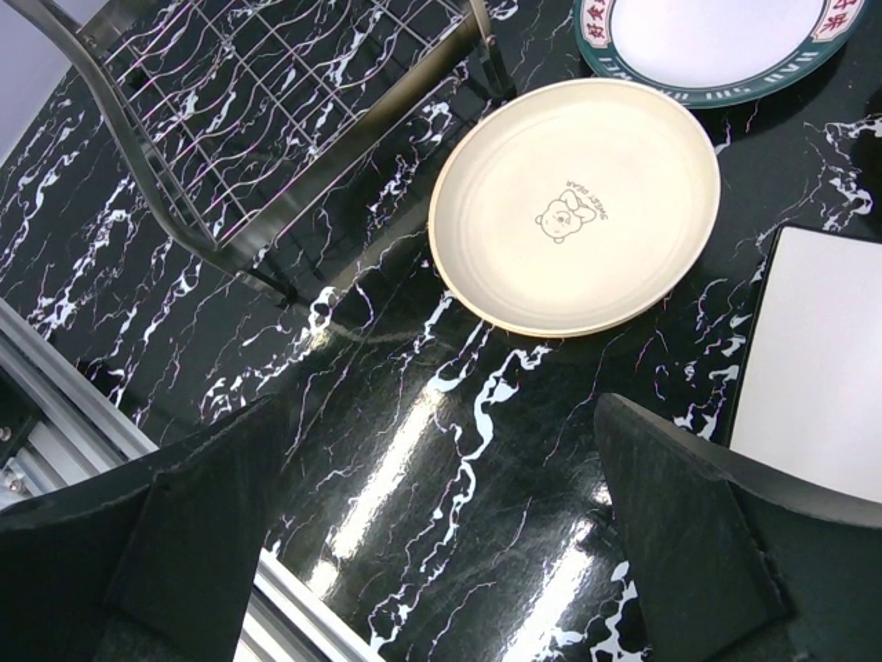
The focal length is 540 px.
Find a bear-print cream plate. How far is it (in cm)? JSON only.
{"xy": [573, 207], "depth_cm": 39.5}
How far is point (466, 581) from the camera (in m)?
0.364
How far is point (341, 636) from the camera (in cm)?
38.1
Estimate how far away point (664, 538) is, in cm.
10.3
